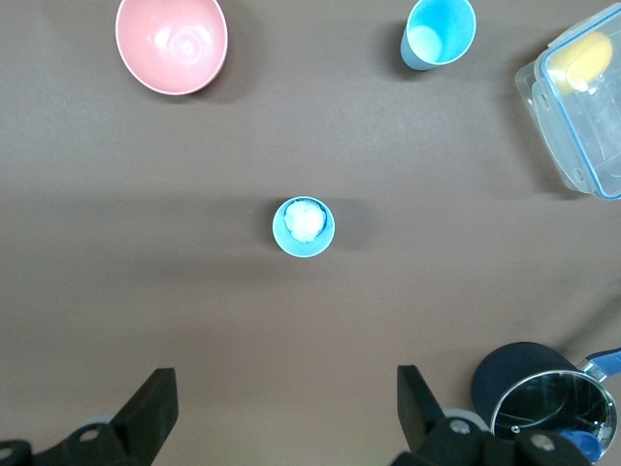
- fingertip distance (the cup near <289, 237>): 369 mm
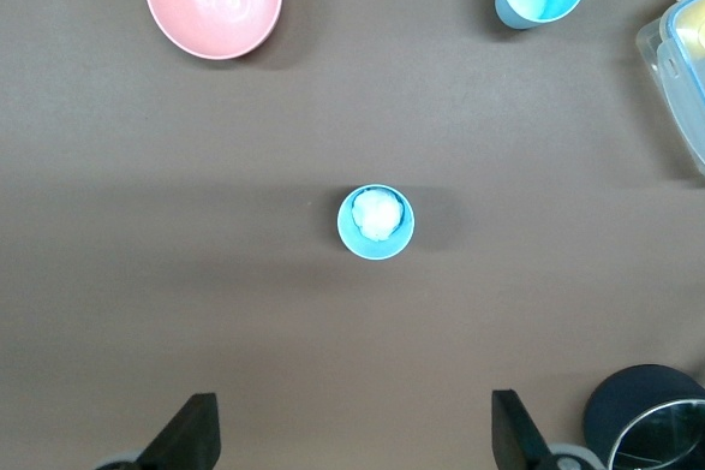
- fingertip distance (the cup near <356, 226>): 376 mm
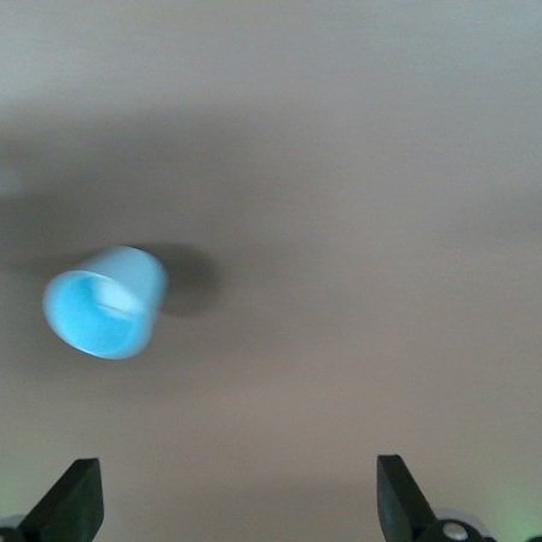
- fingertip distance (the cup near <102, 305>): 272 mm
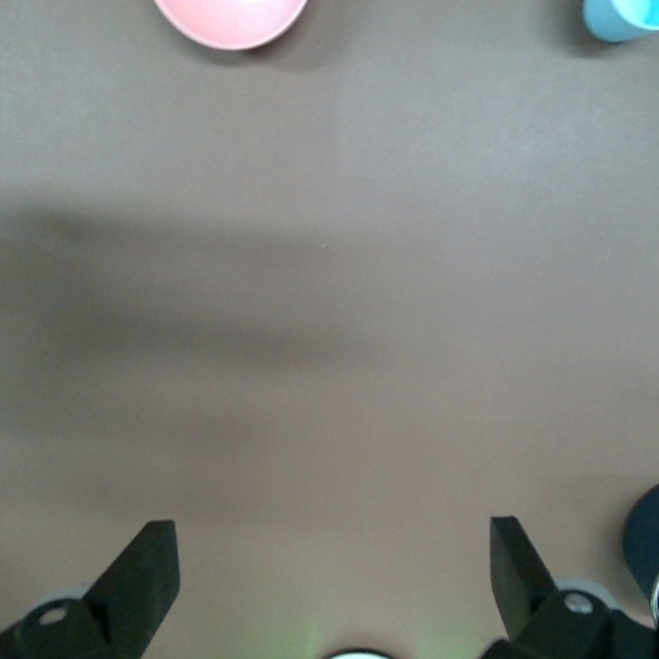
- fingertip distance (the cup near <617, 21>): 427 mm
